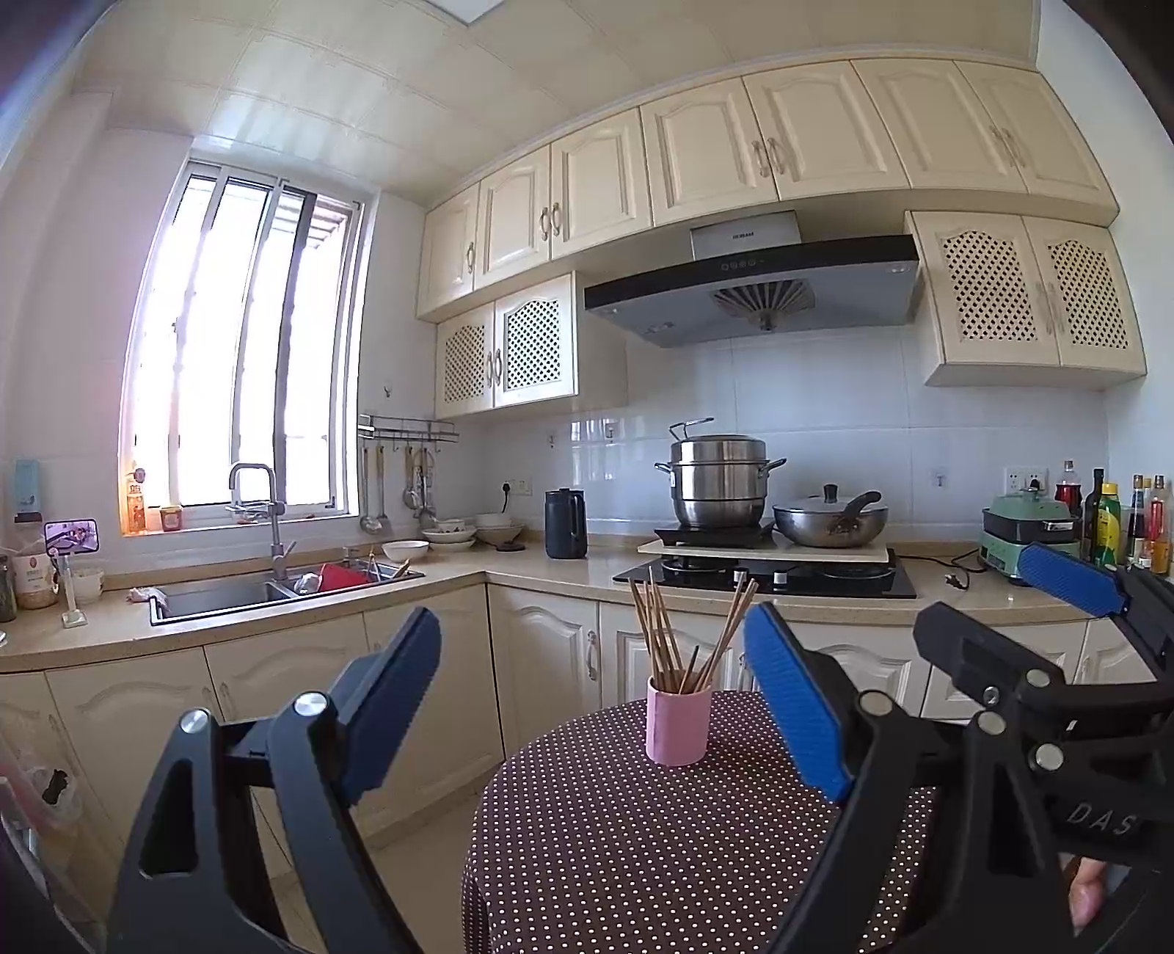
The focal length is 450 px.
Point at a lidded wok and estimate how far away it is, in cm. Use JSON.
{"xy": [830, 518], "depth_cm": 91.9}
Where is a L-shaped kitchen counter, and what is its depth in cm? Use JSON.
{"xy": [470, 569], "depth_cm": 131.6}
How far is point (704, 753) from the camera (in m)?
0.49
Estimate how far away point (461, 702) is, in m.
1.21
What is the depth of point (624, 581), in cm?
112.1
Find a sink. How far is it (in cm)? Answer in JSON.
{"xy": [221, 595], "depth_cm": 99.3}
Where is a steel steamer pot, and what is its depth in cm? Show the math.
Pixel: (716, 478)
Endpoints: (667, 461), (765, 501)
Span in the image = sqrt((765 - 667)^2 + (501 - 461)^2) = 106 px
Actual span: about 28.3 cm
Distance from the camera = focal length * actual span / span in the image = 450 * 28.3 / 106 = 120.1 cm
